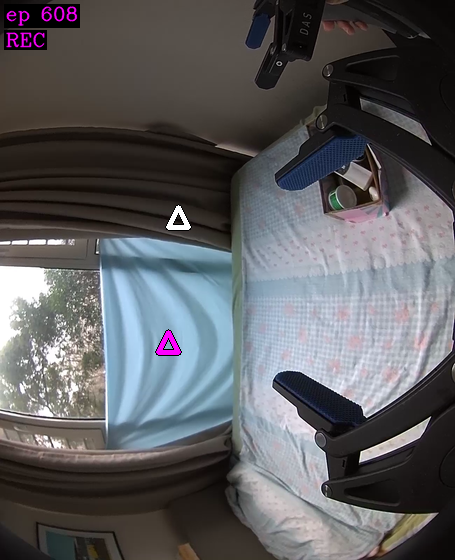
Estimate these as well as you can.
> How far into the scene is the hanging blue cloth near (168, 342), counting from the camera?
~111.9 cm
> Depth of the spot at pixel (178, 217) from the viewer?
~98.5 cm
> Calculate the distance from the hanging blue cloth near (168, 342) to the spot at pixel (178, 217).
~65.5 cm
